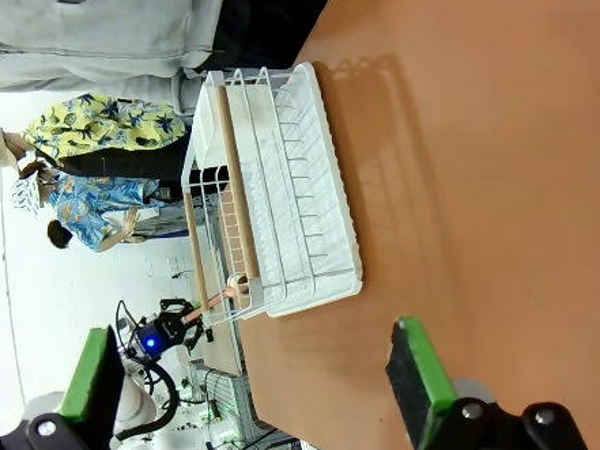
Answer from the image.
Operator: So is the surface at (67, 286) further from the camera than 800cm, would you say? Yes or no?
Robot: No
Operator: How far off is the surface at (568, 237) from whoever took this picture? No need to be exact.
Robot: 31cm
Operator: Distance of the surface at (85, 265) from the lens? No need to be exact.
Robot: 373cm
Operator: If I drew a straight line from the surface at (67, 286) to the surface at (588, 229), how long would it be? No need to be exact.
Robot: 395cm
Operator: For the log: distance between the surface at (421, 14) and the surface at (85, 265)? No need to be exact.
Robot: 383cm
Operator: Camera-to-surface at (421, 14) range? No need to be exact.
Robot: 43cm
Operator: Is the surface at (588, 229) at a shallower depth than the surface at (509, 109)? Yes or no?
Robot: Yes
